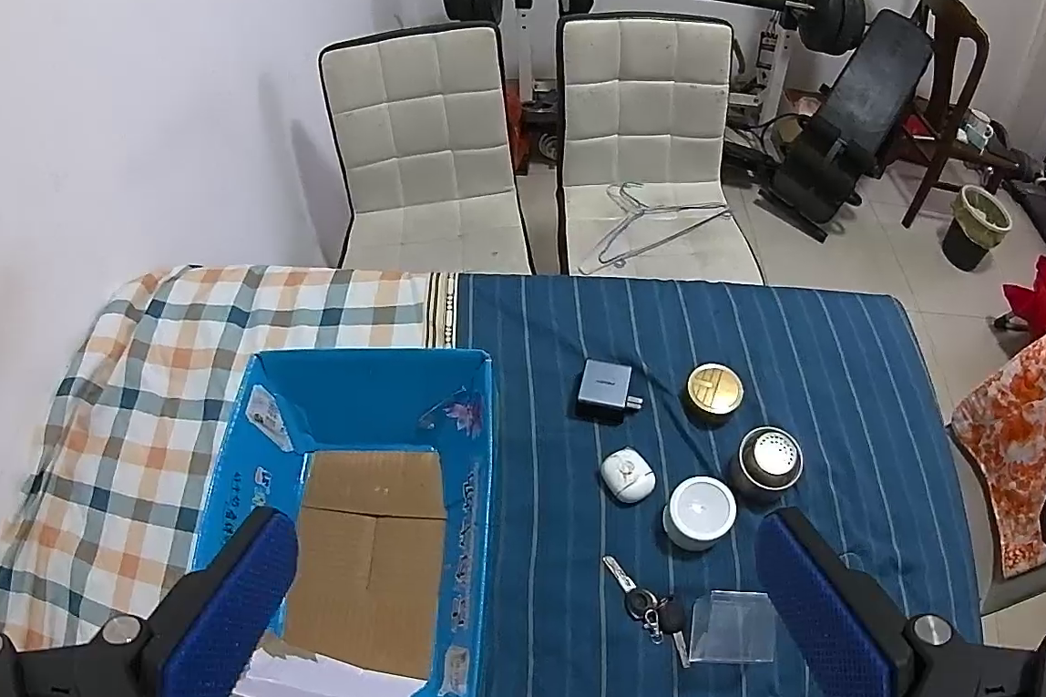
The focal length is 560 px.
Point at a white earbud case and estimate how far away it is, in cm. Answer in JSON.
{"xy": [626, 473], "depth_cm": 55.9}
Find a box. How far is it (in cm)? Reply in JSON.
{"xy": [471, 546], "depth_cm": 45.4}
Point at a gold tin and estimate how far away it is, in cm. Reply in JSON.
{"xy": [714, 394], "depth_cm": 59.8}
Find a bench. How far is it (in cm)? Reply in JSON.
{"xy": [858, 117], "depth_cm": 161.2}
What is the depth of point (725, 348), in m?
0.658
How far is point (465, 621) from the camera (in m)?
0.423
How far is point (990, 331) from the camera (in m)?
1.552
